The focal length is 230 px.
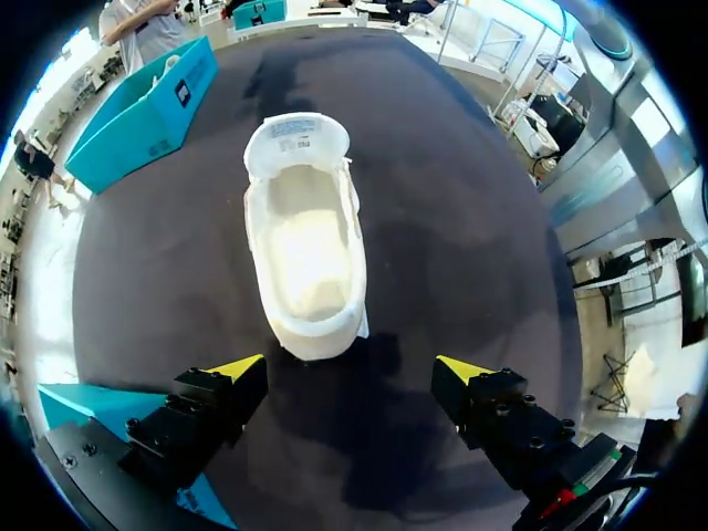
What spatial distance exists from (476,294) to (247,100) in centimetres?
52.6

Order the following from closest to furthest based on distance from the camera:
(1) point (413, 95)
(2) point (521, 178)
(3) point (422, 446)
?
1. (3) point (422, 446)
2. (2) point (521, 178)
3. (1) point (413, 95)

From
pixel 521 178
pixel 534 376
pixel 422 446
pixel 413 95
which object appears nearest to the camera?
pixel 422 446

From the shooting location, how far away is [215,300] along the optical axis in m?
0.240

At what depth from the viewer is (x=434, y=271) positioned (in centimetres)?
26.8

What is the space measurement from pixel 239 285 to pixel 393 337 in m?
0.183

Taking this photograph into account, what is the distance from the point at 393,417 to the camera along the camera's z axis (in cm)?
22.0

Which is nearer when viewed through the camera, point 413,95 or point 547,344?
point 547,344

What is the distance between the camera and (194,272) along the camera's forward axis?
0.246 m

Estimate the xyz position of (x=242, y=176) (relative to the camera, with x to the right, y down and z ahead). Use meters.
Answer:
(-0.155, -0.134, 0.287)

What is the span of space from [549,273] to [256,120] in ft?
1.843

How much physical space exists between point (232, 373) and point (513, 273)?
1.129ft

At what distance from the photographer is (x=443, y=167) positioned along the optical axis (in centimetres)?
31.5

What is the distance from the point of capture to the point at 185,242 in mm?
255

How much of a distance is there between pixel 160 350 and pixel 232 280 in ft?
0.480

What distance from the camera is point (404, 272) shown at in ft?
0.870

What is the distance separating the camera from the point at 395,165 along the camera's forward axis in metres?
0.307

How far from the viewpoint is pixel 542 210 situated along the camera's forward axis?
318 millimetres

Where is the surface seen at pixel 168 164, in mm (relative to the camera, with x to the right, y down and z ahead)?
(-328, -191, 290)

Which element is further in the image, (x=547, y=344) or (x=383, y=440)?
(x=547, y=344)

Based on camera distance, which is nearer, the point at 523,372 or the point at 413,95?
the point at 523,372

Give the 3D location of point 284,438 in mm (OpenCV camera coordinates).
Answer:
(-75, 188, 205)

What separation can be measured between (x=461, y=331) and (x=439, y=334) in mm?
30
